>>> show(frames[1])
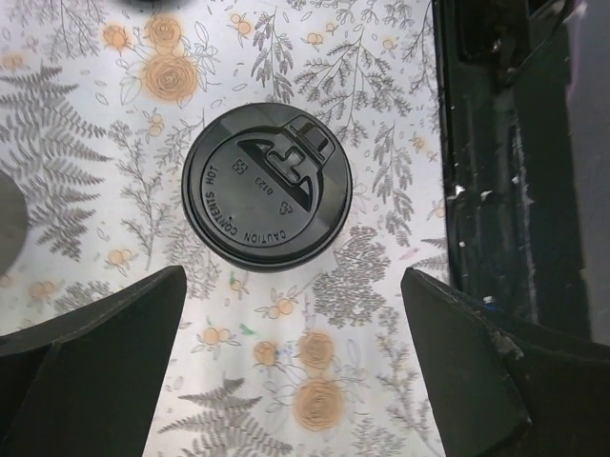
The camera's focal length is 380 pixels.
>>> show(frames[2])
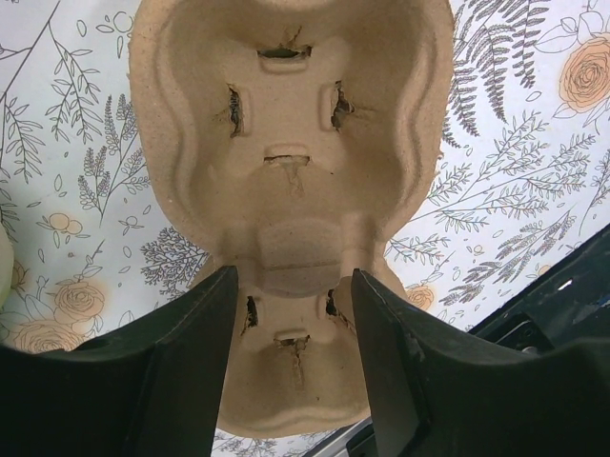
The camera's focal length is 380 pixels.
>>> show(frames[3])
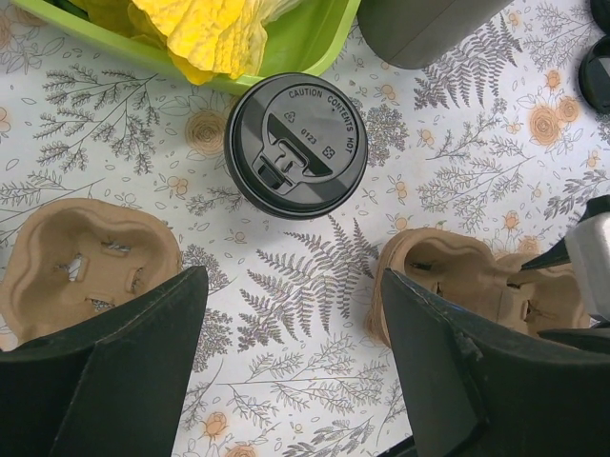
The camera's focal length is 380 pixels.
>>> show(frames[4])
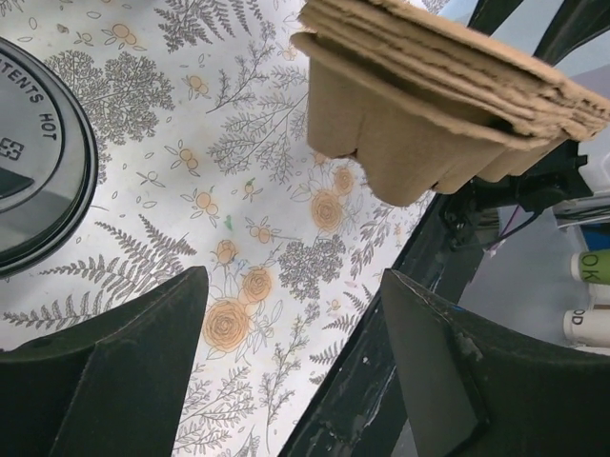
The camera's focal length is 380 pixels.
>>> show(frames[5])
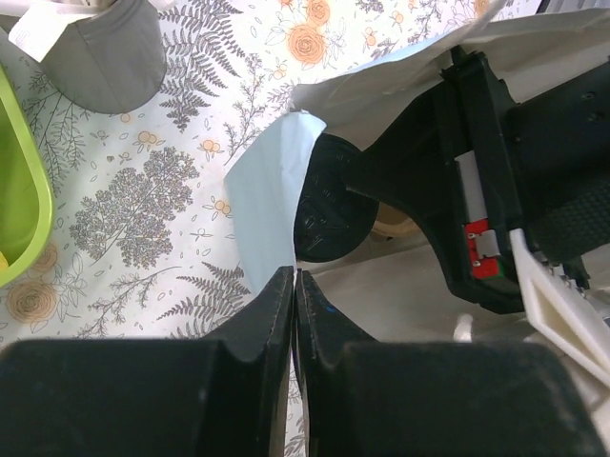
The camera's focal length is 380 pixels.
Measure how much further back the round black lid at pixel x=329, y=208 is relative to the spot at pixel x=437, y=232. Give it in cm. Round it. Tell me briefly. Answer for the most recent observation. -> Close to 9cm.
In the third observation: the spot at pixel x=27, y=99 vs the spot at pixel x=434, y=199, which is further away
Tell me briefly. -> The spot at pixel x=434, y=199 sits farther back.
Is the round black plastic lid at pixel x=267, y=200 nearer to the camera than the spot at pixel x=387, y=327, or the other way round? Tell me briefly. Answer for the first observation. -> The round black plastic lid at pixel x=267, y=200 is the nearer one.
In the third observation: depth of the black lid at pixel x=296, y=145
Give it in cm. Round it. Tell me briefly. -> It's roughly 22cm from the lens.
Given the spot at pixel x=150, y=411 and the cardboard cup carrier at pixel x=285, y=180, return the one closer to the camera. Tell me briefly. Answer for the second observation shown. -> The spot at pixel x=150, y=411 is nearer the lens.
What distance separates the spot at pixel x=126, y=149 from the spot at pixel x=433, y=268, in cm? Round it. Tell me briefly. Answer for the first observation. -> Close to 27cm.
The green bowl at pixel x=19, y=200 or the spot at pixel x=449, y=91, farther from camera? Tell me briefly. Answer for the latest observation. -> The green bowl at pixel x=19, y=200, I'd say.
